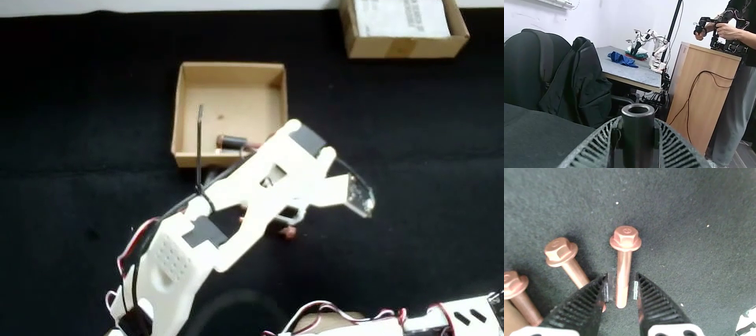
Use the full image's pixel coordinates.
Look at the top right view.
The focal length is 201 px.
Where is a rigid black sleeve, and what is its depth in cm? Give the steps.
Position in the image: (637, 148)
Endpoints: (621, 137), (654, 137)
Size in the image = 654 - 621 = 33 px
True size ≈ 2.0 cm
Distance from the camera = focal length · true size / size in the image = 201 · 2.0 / 33 = 12.2 cm
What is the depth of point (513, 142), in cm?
34.4
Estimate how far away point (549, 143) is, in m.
0.367
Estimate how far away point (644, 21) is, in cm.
181.5
